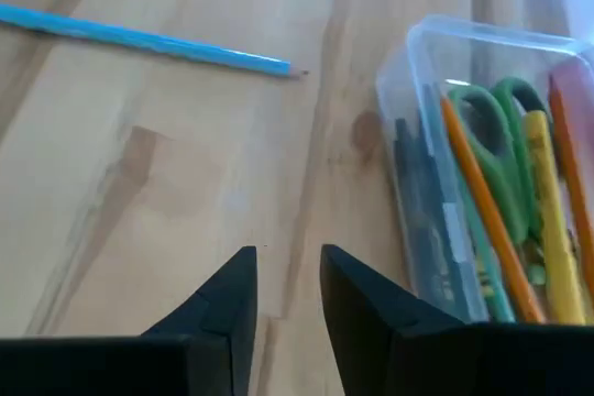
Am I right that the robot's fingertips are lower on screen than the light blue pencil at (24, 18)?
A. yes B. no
A
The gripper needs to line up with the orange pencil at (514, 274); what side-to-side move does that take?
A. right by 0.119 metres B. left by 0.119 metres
A
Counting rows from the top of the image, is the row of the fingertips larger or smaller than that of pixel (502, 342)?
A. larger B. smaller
B
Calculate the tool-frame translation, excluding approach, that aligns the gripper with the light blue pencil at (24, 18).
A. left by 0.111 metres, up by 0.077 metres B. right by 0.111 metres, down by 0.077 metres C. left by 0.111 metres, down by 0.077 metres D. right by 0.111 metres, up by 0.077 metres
A
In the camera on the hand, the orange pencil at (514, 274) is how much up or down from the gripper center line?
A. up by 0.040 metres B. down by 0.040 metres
B
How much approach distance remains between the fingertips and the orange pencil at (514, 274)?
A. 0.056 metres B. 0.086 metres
A
